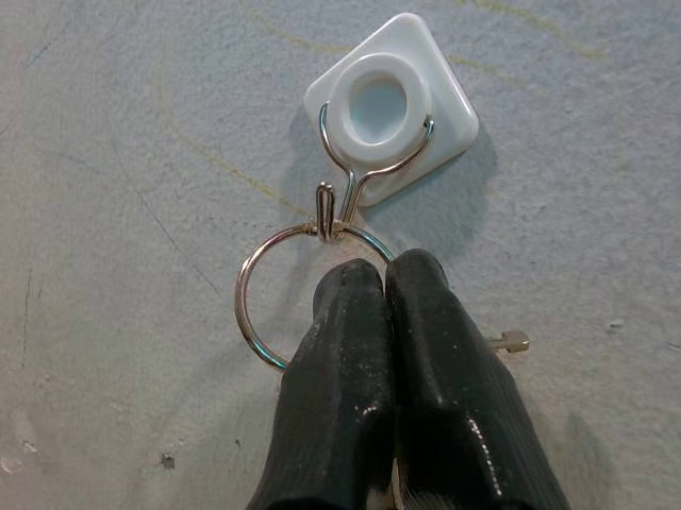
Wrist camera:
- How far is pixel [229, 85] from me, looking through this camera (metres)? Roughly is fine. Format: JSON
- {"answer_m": 0.15}
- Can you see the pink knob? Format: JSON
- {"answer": false}
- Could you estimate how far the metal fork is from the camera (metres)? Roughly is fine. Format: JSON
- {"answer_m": null}
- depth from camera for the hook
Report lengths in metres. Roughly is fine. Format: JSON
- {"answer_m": 0.12}
